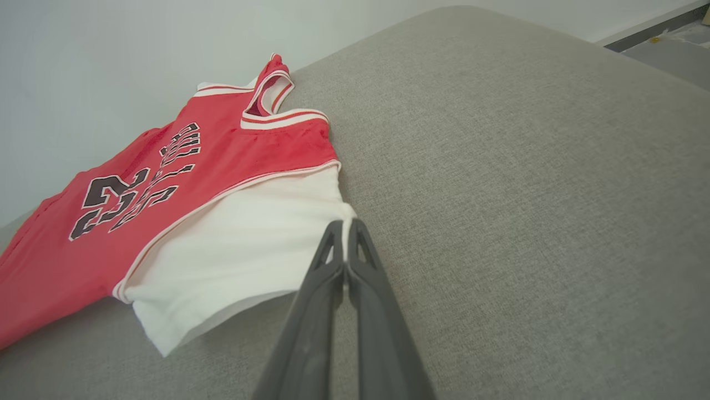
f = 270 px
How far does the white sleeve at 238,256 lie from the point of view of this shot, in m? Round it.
Maybe 0.16m.
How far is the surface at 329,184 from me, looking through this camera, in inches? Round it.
I'd estimate 7in.
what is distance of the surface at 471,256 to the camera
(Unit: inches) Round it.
About 6in from the camera.
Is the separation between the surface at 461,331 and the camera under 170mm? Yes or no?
yes
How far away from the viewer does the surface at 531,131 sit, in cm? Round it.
I'd say 18cm.
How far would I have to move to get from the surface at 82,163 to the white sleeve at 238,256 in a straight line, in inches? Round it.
Around 27in, point to point.
